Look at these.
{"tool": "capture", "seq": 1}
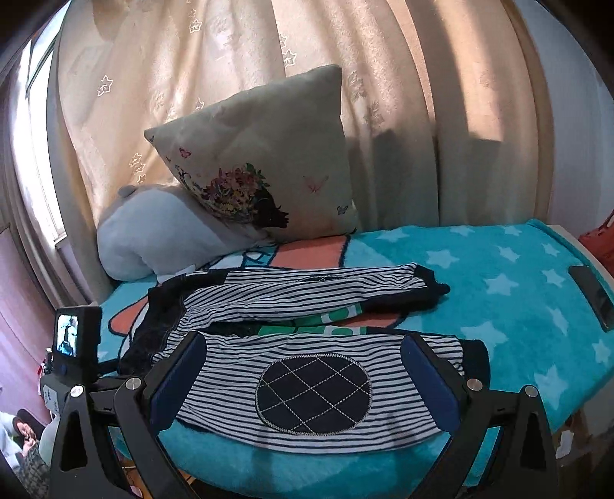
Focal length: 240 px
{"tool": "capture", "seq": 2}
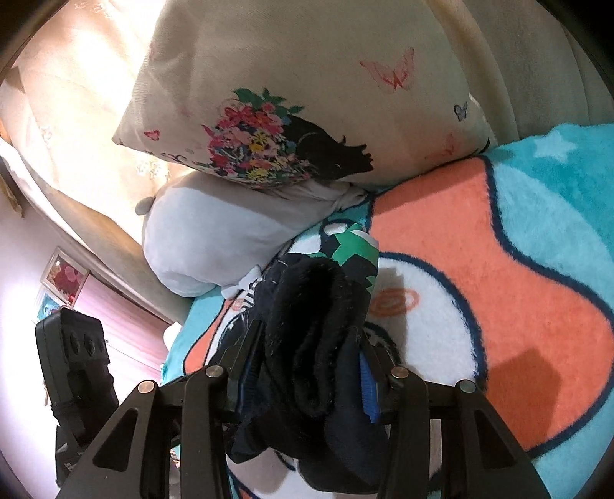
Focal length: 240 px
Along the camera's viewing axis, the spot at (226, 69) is 4in out.
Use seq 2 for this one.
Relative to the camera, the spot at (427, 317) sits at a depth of 5in.
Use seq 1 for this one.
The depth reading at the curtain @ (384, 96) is 13in.
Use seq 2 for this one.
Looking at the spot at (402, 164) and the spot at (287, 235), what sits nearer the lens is the spot at (402, 164).
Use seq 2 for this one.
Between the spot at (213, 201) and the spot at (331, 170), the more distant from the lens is the spot at (213, 201).
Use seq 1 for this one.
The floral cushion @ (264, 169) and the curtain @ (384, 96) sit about 10in from each other.
